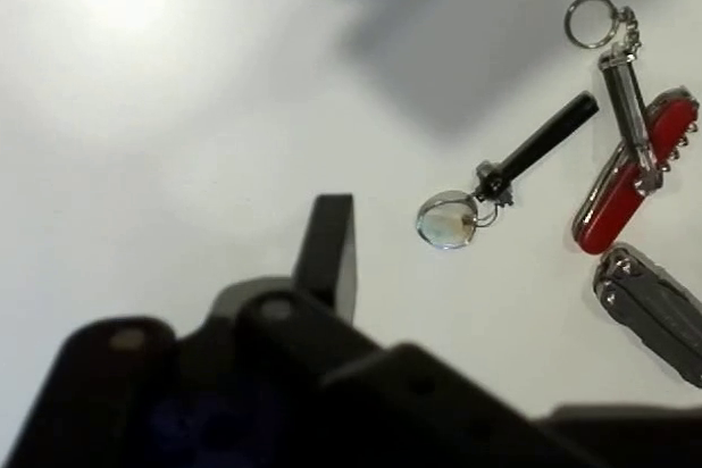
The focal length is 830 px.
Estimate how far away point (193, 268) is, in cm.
40.1
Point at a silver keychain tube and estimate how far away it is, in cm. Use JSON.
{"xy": [627, 106], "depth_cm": 40.3}
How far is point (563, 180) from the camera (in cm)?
42.4
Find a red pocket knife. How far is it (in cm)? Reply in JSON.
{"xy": [613, 212], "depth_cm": 41.9}
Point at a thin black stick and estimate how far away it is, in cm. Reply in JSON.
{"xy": [548, 142], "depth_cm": 41.1}
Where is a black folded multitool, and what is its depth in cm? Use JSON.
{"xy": [666, 316], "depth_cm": 43.0}
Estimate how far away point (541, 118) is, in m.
0.413
